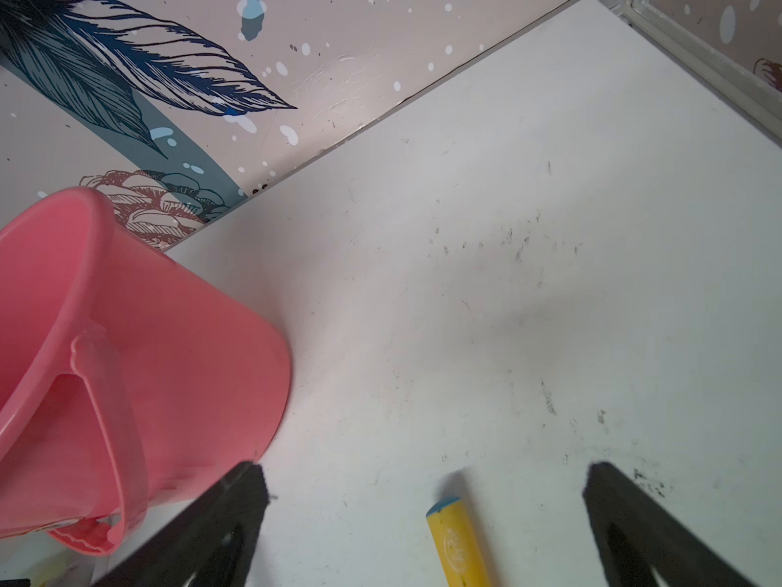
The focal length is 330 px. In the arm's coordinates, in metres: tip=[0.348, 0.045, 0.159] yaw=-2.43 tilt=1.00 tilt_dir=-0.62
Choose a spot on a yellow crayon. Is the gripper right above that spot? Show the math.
Yellow crayon: pixel (454, 538)
Going straight down, the gripper lands at: (507, 480)
Offset right in the image ≈ -0.032 m
Offset up in the image ≈ -0.029 m
Image right, in the arm's axes = (cos(yaw), sin(yaw)) = (cos(-2.43), sin(-2.43)) = (-0.757, -0.653)
Image up, in the arm's axes = (-sin(yaw), cos(yaw)) = (0.653, -0.757)
Move = offset right · image right + offset up · image up = -0.032 · (-0.757, -0.653) + (-0.029) · (0.653, -0.757) = (0.005, 0.043) m
Goal = tip + move = (0.348, 0.045) + (0.005, 0.043) = (0.353, 0.088) m
Distance to move = √(0.005² + 0.043²) = 0.043 m
Lined up (within 0.02 m)? 0.043 ≥ 0.02, so no
